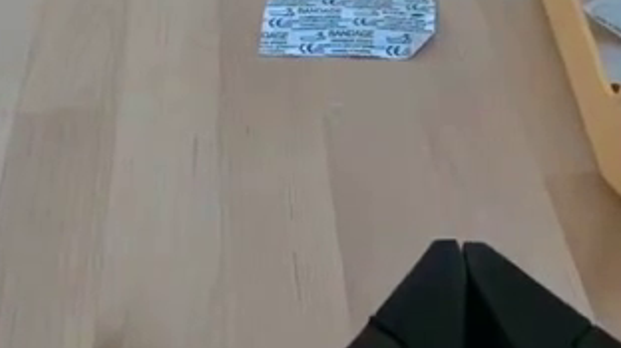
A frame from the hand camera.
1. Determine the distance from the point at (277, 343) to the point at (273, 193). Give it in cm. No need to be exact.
7 centimetres
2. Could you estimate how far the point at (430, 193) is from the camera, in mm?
275 millimetres
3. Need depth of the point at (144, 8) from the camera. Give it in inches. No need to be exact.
14 inches
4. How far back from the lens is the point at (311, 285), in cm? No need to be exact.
26 centimetres
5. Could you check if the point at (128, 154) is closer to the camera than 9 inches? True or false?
false
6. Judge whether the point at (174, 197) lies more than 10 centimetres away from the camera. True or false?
true
